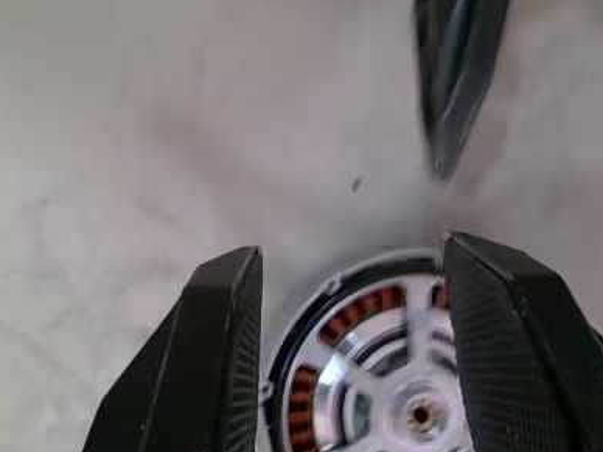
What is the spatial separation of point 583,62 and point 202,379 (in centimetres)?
20.9

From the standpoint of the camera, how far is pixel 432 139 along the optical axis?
0.15m

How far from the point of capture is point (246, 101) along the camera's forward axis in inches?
8.31

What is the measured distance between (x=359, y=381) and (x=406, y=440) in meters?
0.02

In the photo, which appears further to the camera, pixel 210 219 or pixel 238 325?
pixel 210 219

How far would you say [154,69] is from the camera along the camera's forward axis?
0.672 feet

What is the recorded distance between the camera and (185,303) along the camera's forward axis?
0.08 metres

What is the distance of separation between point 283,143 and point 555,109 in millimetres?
103

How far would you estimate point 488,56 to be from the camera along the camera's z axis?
0.463 feet

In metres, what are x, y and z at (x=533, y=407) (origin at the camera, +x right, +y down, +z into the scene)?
(0.026, 0.020, 0.068)

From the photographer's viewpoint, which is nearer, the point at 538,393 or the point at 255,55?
the point at 538,393

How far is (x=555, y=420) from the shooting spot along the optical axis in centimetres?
6.3

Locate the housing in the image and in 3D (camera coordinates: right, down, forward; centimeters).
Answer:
(378, 423), at (2.4, 6.0, 18.9)

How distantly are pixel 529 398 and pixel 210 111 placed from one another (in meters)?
0.16

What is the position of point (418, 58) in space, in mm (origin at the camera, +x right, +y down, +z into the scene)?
(28, -40, 147)

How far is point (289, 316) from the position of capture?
0.21 m

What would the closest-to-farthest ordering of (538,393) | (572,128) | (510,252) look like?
(538,393) < (510,252) < (572,128)

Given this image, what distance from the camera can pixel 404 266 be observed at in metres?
0.20
